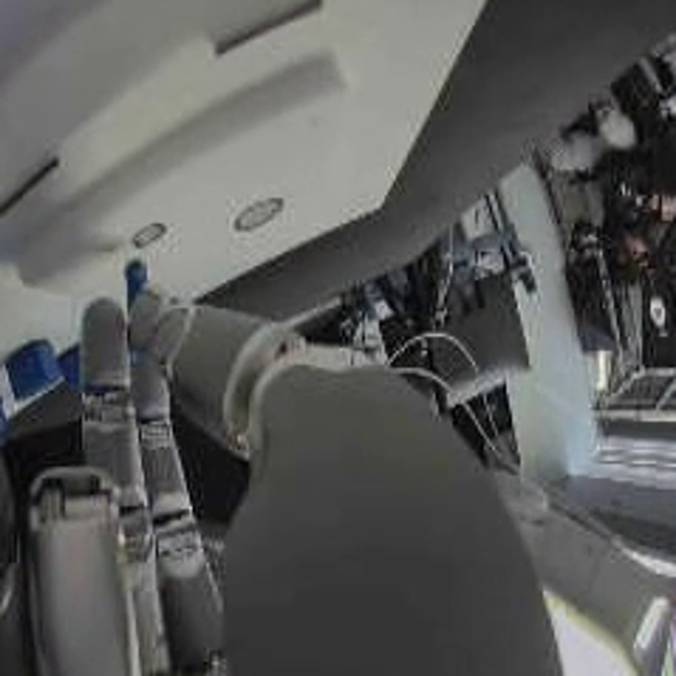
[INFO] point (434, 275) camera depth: 704 mm
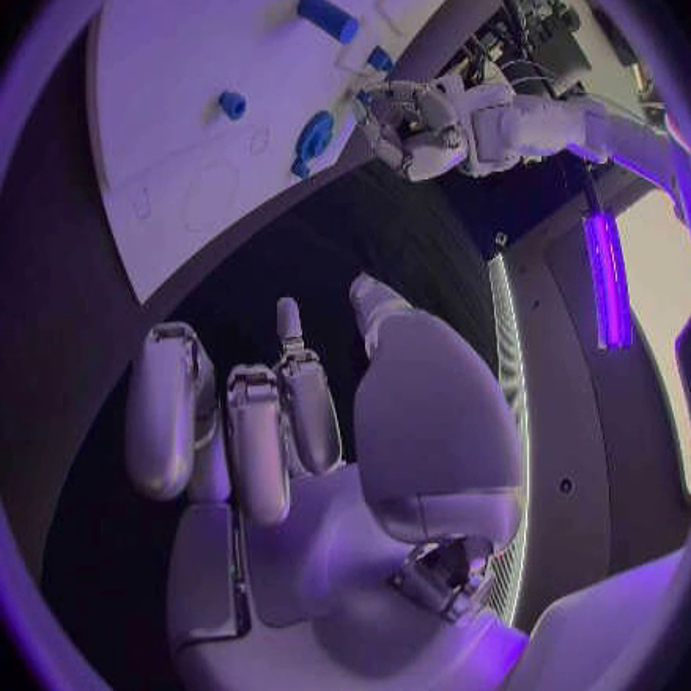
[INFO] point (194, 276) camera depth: 234 mm
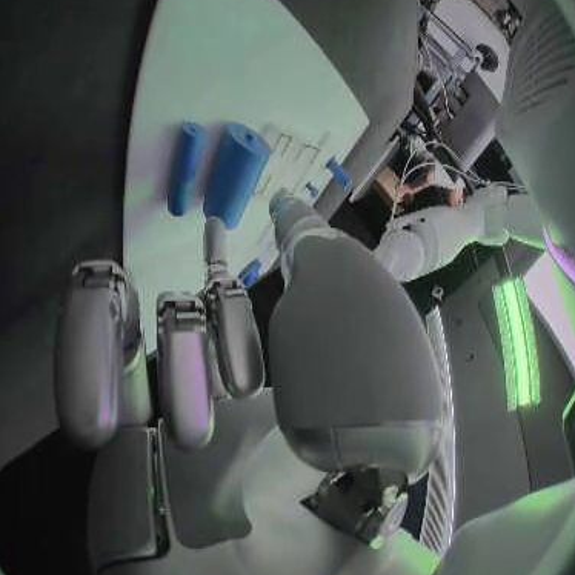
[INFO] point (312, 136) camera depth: 213 mm
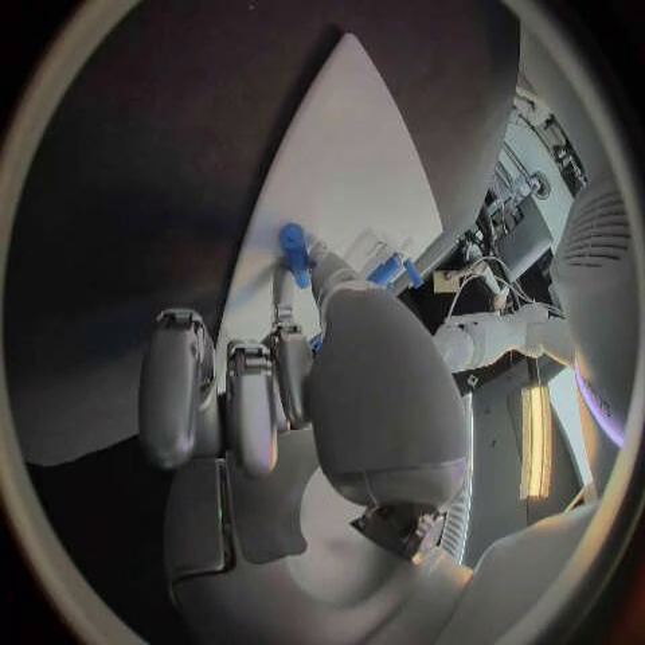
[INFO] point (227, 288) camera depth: 116 mm
